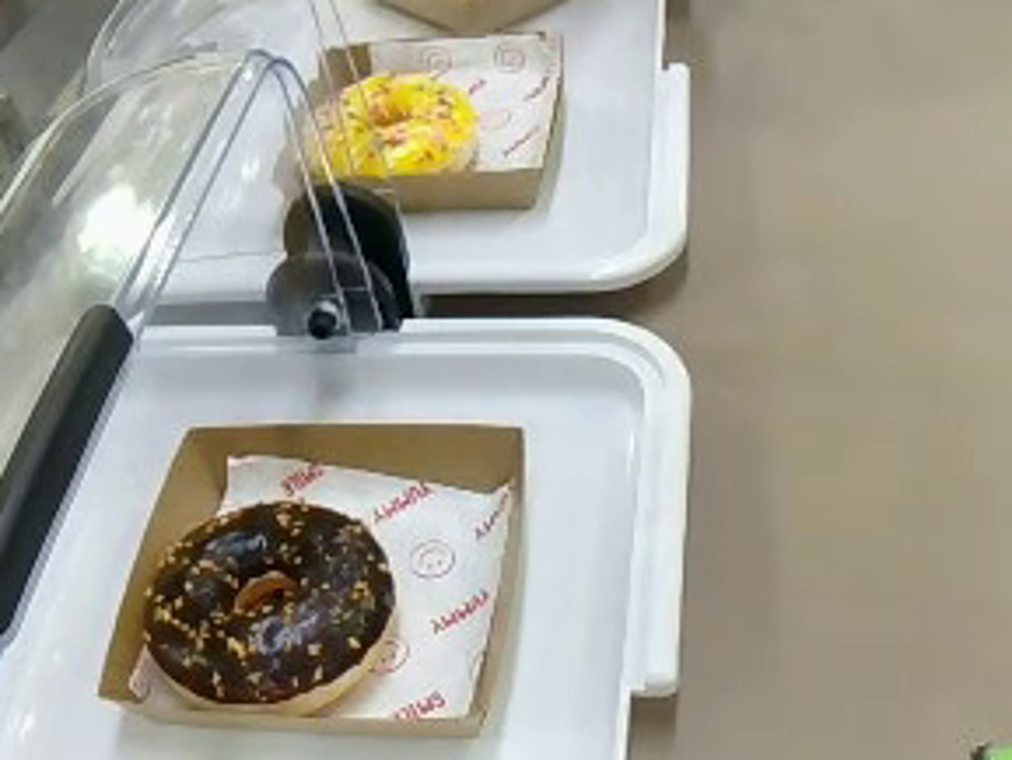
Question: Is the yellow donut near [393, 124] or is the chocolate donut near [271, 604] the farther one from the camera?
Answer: yellow donut

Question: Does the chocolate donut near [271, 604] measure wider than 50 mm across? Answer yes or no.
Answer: Yes.

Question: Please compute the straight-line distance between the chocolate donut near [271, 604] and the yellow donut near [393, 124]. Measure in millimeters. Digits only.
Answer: 304

